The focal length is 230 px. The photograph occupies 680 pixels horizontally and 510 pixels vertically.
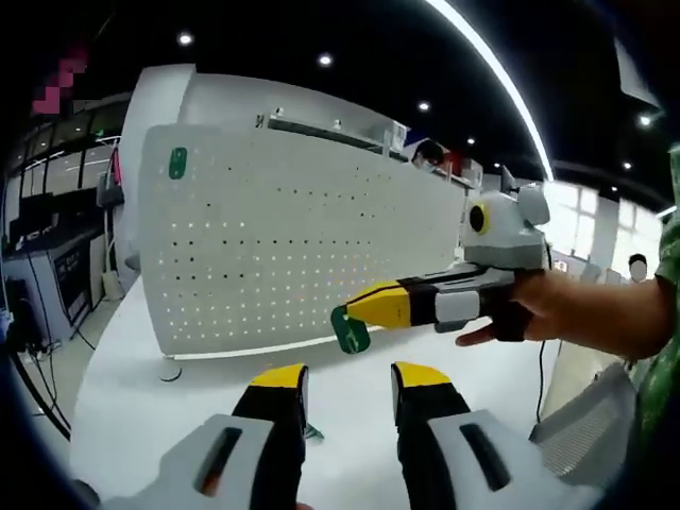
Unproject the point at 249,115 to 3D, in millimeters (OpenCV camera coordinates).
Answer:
(-1157, -1736, 2096)

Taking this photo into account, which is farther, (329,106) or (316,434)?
(329,106)

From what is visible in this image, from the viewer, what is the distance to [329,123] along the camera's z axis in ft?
8.755

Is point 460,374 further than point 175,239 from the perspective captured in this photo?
Yes

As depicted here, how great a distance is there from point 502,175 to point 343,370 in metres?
2.038

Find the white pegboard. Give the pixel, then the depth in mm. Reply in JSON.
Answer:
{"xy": [298, 244], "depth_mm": 351}

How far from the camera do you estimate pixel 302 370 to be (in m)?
0.100

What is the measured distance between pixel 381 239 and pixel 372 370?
24.9 cm

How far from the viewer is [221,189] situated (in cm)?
26.5

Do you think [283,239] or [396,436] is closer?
[396,436]

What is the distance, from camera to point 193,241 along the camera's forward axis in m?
0.263

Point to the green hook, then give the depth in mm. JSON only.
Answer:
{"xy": [350, 329], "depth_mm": 168}

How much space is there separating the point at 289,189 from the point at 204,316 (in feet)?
0.786

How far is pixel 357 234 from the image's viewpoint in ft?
1.325

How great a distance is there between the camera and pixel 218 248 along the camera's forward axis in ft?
0.937

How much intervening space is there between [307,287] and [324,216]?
0.124 m

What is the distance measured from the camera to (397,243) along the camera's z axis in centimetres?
46.4

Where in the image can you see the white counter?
[138, 393]

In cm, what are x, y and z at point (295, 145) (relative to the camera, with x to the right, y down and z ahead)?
(-7.5, -17.2, 29.9)

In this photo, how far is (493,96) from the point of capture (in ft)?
6.675
